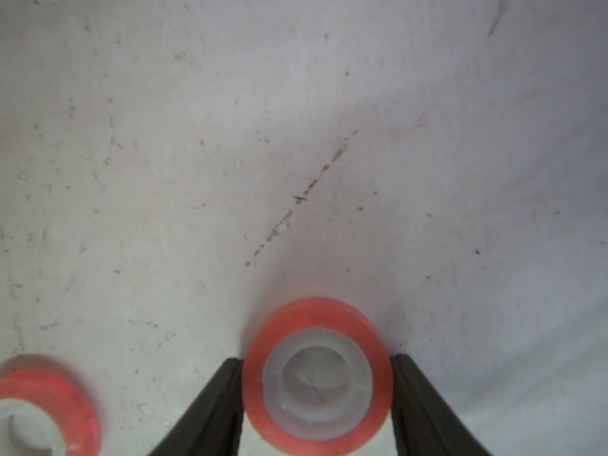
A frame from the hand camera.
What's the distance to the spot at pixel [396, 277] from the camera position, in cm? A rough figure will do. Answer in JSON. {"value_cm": 9}
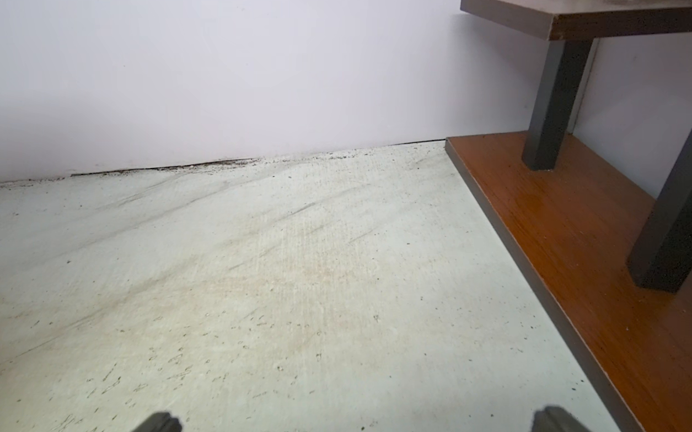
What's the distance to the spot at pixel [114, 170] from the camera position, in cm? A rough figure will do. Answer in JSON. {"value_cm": 45}
